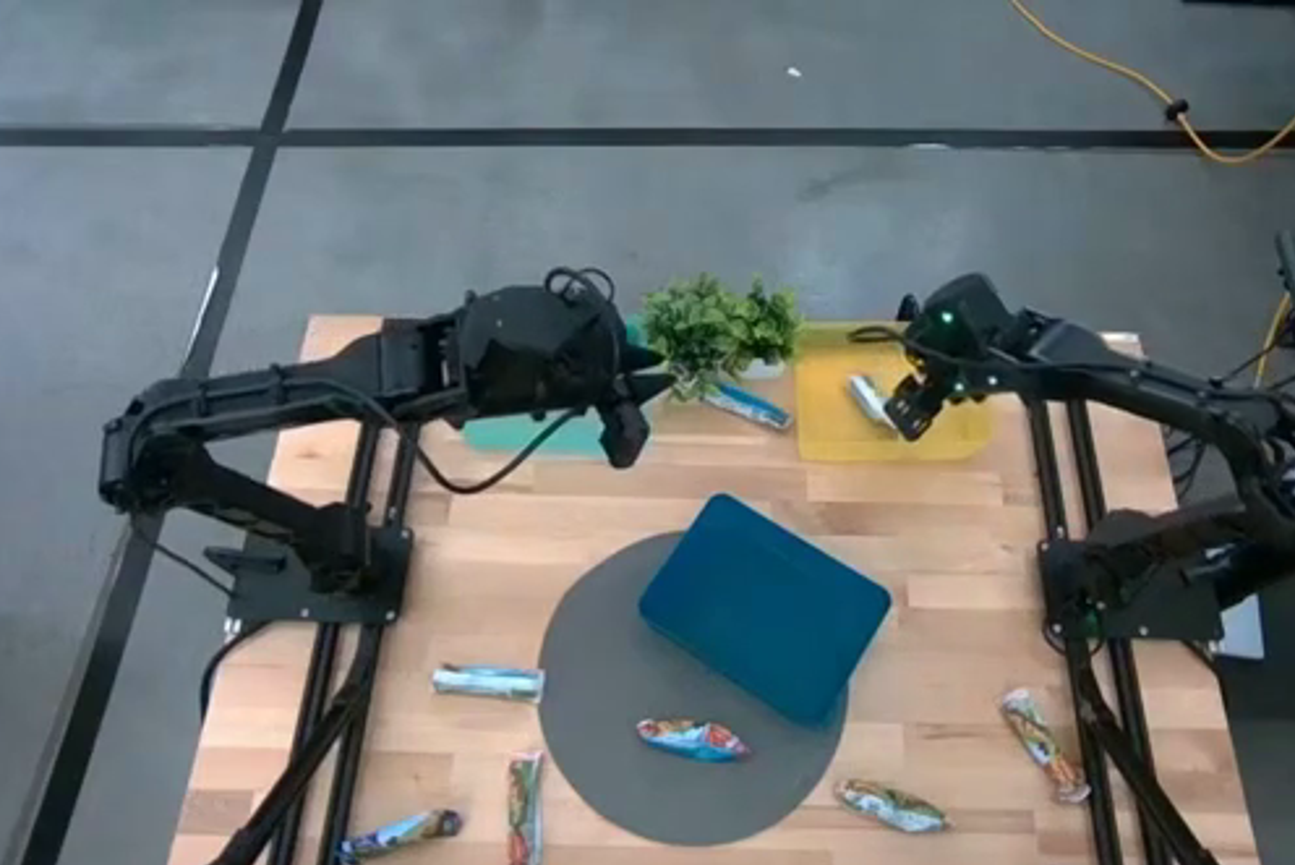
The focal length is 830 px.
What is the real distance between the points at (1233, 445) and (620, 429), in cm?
51.6
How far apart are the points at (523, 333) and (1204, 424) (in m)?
0.574
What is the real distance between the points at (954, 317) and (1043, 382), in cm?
11.6
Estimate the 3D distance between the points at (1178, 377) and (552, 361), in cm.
55.2
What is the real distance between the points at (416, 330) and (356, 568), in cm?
37.8
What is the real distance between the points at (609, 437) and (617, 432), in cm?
1.6
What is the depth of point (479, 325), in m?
0.622
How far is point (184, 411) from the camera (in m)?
0.643
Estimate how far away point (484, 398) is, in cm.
68.4
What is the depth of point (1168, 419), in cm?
73.9
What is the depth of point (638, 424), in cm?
70.9
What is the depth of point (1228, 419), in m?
0.687
